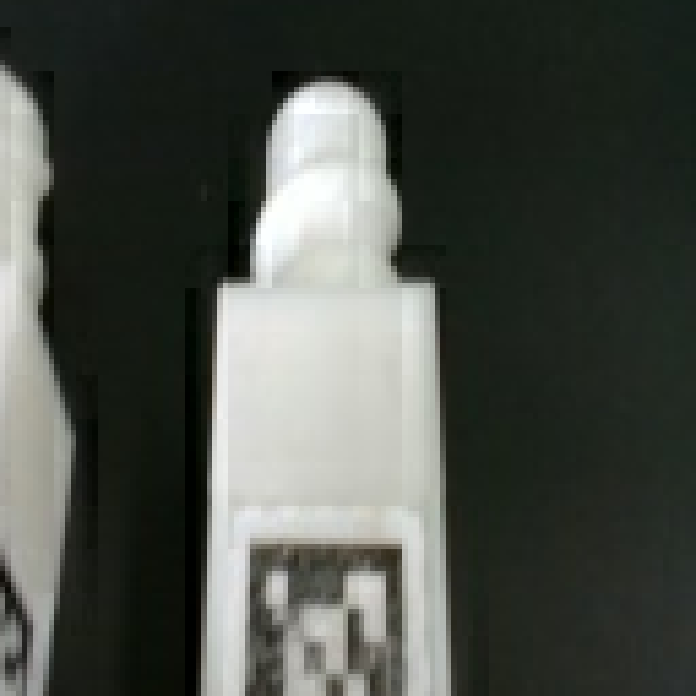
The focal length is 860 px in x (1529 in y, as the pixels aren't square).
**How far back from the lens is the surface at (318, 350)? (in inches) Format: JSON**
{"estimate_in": 4.5}

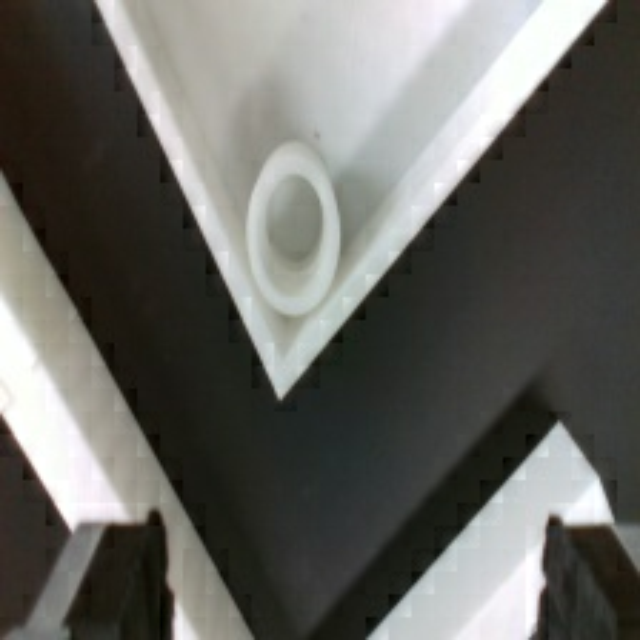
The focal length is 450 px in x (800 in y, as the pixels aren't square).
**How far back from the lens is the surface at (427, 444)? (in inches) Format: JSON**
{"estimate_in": 8.1}

